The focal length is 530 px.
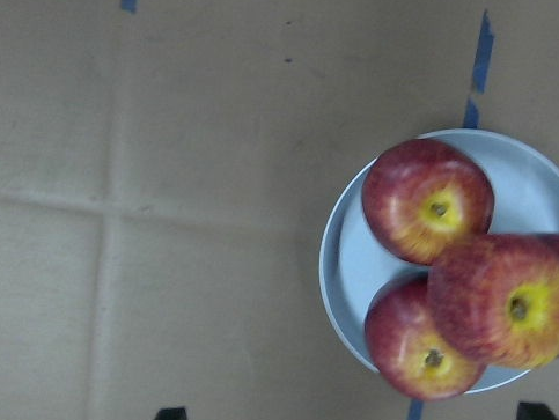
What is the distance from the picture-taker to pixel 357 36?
35.2 centimetres

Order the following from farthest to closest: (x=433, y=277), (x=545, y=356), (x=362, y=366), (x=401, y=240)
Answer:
(x=362, y=366) → (x=401, y=240) → (x=433, y=277) → (x=545, y=356)

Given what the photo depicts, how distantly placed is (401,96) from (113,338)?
0.264m

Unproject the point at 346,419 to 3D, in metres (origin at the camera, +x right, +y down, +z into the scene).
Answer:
(0.050, 0.155, 0.391)

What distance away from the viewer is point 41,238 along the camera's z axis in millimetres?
383

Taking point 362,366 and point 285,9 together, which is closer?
point 285,9

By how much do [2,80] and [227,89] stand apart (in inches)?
5.87

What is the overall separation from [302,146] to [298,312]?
0.118 meters

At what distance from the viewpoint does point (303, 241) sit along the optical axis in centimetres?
37.4

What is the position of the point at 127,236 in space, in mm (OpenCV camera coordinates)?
(-105, 19, 379)

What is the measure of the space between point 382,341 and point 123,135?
0.715 ft

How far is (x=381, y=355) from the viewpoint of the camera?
324 millimetres

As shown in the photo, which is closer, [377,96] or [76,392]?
[377,96]

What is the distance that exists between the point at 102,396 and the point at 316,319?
167 mm

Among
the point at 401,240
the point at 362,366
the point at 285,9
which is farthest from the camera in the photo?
the point at 362,366

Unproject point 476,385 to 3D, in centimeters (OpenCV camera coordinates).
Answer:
(13.7, 12.3, 36.3)

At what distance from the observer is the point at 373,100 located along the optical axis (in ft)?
1.172

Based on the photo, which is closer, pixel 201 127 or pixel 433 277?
pixel 433 277

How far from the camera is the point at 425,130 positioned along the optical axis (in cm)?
35.8

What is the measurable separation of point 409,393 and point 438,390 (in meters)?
0.019

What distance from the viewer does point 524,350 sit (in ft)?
0.789

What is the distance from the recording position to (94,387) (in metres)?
0.397

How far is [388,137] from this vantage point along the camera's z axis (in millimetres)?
360
